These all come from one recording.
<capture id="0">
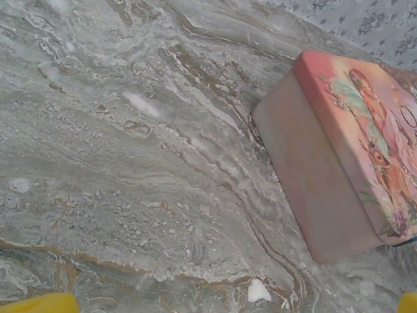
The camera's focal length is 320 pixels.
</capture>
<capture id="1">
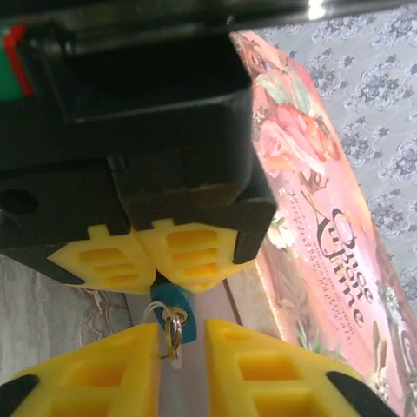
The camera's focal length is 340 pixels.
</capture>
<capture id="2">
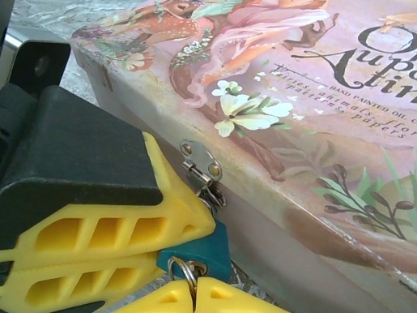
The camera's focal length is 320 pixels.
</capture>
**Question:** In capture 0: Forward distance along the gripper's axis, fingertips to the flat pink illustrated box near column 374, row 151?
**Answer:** approx. 7.1 inches

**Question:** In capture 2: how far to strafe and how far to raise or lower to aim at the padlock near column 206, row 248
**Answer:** right 0.2 inches / up 0.2 inches

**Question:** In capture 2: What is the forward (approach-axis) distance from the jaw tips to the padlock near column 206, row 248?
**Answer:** approx. 0.7 inches

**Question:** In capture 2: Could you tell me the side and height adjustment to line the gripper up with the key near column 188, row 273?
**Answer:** left 0.1 inches / up 0.2 inches

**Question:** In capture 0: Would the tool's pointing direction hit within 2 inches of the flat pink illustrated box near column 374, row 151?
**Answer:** no

